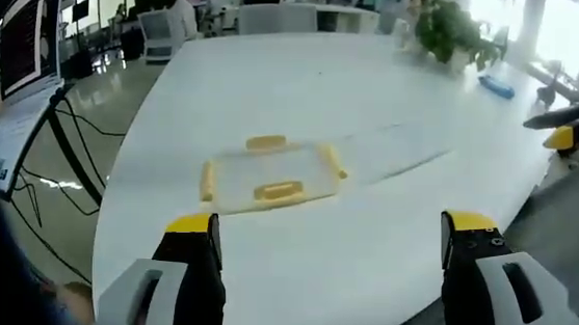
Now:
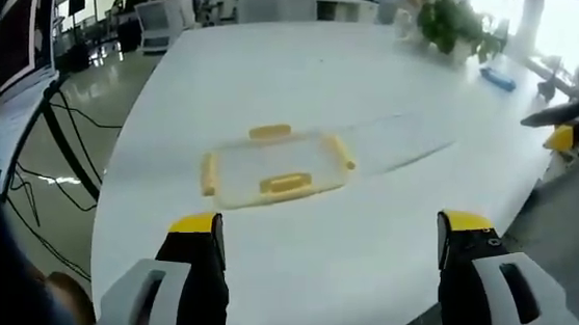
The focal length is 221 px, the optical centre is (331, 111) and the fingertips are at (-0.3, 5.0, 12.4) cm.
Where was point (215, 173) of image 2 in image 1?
[213, 180]
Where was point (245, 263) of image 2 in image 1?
[240, 265]
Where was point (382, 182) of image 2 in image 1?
[376, 190]
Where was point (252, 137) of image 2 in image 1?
[248, 147]
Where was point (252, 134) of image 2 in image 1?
[248, 144]
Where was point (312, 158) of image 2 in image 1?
[305, 167]
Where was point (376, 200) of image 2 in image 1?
[369, 208]
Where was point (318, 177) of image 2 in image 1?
[310, 185]
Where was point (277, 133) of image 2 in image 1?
[272, 143]
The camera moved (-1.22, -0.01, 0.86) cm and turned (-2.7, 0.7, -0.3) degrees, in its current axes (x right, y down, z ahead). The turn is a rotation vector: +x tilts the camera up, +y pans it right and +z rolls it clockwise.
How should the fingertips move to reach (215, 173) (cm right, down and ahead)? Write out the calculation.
In image 1: (213, 180)
Lens distortion: too large to triangulate
Depth by eye ≈ 25.9 cm
Right of the camera ≈ -15.5 cm
Down from the camera ≈ 8.3 cm
From the fingertips = (right, down, depth) - fingertips = (-15.5, 8.3, 25.9) - (-0.3, 5.0, 12.4) = (-15.2, 3.3, 13.5) cm
Would the fingertips close on that exact spot? no
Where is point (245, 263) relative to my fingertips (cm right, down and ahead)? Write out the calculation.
In image 1: (240, 265)
Lens distortion: too large to triangulate
Depth by eye ≈ 17.1 cm
Right of the camera ≈ -8.6 cm
Down from the camera ≈ 15.3 cm
From the fingertips = (right, down, depth) - fingertips = (-8.6, 15.3, 17.1) - (-0.3, 5.0, 12.4) = (-8.3, 10.3, 4.7) cm
Would the fingertips close on that exact spot? no
